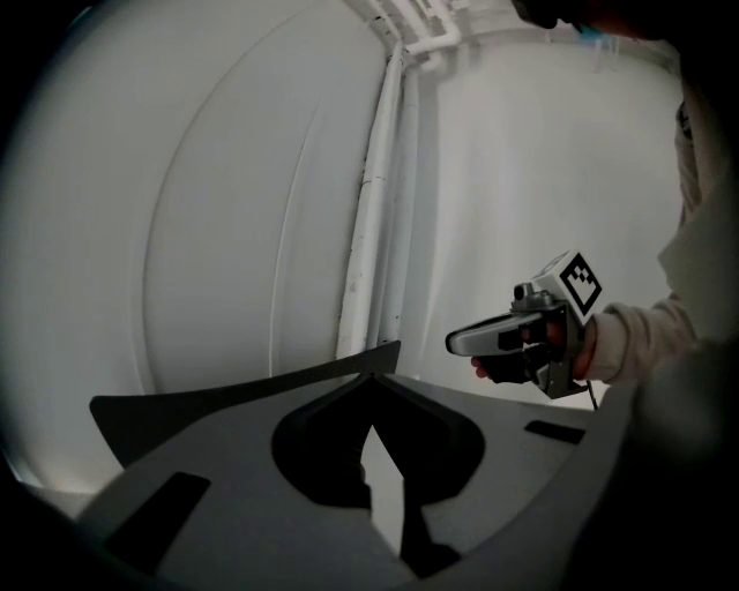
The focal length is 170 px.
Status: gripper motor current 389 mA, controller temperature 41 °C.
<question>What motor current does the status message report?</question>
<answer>389 mA</answer>
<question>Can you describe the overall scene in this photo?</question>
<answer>A wide-angle, dim view shows a pale room with plain walls and white pipes running up towards the ceiling. A person in a light long-sleeved top stands at the right, holding a grey and black device with a black-and-white square marker on it. The dark jaws of a gripper fill the bottom centre.</answer>
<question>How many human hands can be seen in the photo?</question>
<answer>One hand</answer>
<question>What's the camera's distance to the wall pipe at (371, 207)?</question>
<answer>approximately 50.1 centimeters</answer>
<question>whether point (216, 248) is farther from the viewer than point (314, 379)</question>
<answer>no</answer>
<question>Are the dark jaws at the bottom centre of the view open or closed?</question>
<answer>The gripper looks closed, with its jaw tips meeting.</answer>
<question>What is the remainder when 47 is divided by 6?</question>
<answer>The remainder is 5.</answer>
